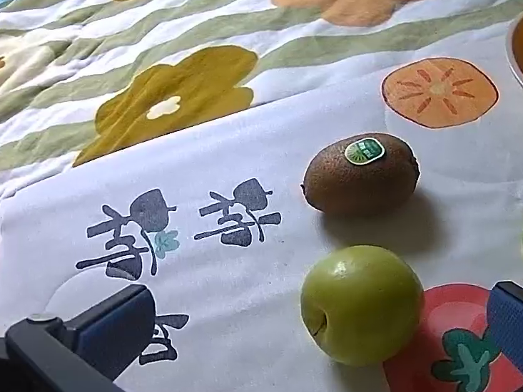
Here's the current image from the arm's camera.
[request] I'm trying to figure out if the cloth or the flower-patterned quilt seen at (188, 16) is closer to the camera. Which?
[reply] cloth
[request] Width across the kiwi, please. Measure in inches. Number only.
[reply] 1.8
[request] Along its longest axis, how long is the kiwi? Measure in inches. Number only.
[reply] 2.6
